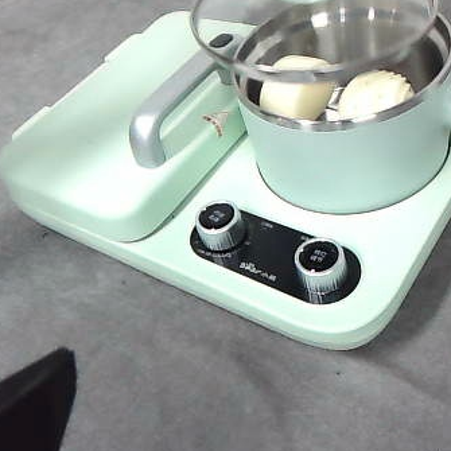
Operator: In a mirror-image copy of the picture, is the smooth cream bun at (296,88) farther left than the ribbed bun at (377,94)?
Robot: no
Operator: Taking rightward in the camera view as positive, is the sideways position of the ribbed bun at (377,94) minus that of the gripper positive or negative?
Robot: positive
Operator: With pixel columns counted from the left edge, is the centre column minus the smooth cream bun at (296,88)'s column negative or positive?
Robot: negative
